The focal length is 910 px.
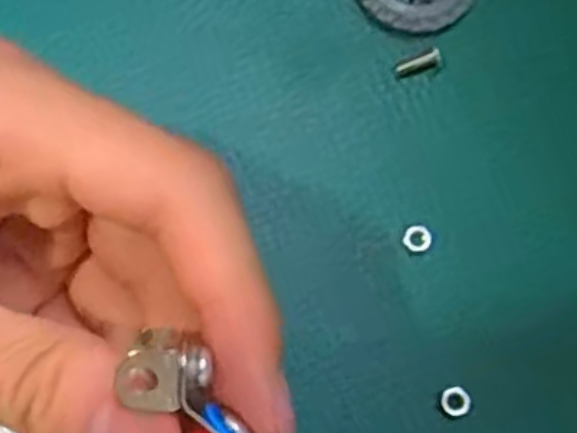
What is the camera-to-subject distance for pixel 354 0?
0.850ft

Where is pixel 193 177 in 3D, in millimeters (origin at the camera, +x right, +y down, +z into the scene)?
(-16, -7, 155)

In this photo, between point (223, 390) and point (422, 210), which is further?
point (422, 210)

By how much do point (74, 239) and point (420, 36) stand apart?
0.12 m

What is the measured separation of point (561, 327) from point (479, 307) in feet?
0.07

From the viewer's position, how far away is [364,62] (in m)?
0.26

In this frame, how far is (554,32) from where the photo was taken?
26.3 centimetres

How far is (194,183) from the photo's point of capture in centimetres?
15.5

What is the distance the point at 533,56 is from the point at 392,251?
2.67 inches

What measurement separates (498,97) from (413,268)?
5.4 centimetres

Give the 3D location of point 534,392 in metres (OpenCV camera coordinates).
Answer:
(0.062, 0.045, 0.241)

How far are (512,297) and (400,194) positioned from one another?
3.9 centimetres

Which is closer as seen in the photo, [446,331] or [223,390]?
[223,390]

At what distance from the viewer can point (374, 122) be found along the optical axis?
9.96 inches

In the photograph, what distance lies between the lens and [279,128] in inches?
9.91

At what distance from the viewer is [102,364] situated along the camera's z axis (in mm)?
150

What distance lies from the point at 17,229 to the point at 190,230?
54mm

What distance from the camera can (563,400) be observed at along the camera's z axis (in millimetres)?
241

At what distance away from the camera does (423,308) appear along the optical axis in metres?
0.24

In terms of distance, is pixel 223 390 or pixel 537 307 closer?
pixel 223 390

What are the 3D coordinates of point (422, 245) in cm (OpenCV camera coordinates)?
(3.4, 0.8, 24.4)
